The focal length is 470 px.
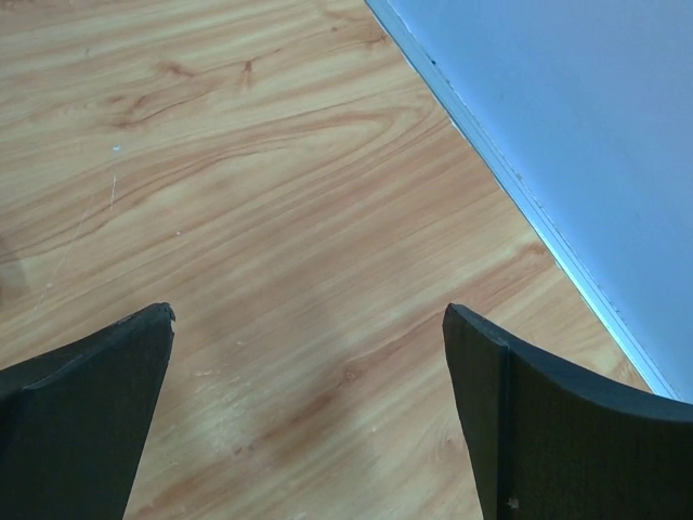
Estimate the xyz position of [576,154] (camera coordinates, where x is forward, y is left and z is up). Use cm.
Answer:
(30.6, -14.8, 6.8)

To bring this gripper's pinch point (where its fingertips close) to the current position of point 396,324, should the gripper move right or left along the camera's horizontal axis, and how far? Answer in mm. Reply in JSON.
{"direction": "right", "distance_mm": 38}

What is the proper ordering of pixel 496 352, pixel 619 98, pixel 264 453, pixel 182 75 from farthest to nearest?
pixel 619 98
pixel 182 75
pixel 264 453
pixel 496 352

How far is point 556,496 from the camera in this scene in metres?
0.080

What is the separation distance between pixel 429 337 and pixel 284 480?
0.096 metres

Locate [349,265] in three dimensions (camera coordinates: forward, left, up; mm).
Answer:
(236, -1, -3)

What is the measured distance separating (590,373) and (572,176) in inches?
10.14

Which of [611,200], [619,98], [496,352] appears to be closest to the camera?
[496,352]

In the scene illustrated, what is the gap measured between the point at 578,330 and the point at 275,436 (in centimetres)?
17.8

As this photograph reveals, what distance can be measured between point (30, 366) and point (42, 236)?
125 millimetres

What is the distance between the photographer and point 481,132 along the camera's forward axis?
0.329 m

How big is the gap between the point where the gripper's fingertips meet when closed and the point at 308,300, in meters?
0.074

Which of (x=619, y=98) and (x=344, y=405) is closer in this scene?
(x=344, y=405)

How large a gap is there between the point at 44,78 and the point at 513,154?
286 millimetres

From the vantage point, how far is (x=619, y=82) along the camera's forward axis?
10.57 inches

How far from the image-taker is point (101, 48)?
0.761 ft

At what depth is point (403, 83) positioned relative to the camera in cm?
29.3

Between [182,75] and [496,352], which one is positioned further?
[182,75]

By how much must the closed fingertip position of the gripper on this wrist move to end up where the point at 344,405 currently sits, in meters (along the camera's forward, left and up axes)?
(0.061, -0.012, -0.047)

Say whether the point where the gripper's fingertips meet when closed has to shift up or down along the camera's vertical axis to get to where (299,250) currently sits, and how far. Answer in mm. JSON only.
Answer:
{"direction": "up", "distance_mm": 23}

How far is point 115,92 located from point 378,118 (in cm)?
14.4

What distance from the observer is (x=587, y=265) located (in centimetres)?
33.5

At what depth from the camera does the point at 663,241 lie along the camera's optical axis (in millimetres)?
292

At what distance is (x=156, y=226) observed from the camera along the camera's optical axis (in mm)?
211

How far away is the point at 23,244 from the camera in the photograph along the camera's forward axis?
18.9 cm

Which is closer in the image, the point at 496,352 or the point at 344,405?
the point at 496,352

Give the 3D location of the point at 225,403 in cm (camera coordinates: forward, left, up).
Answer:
(19.4, 5.1, -6.1)
